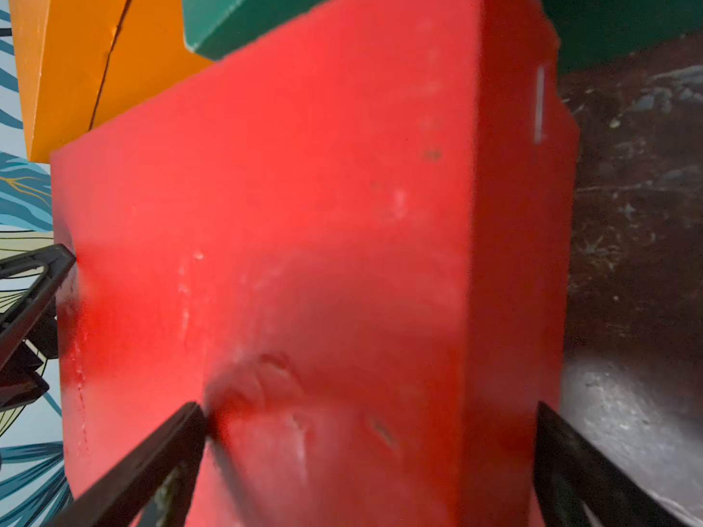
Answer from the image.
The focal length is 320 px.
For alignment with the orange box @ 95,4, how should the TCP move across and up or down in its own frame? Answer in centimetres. 18.9 centimetres to the left and 12.1 centimetres up.
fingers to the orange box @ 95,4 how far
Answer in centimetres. 30.5 centimetres.
